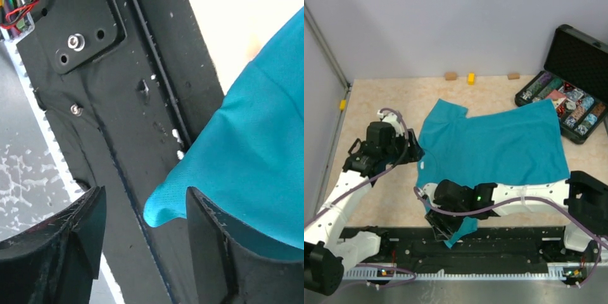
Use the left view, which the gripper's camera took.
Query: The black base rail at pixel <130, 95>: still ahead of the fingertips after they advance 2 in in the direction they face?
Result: Yep
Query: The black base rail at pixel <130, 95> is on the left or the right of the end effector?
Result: left
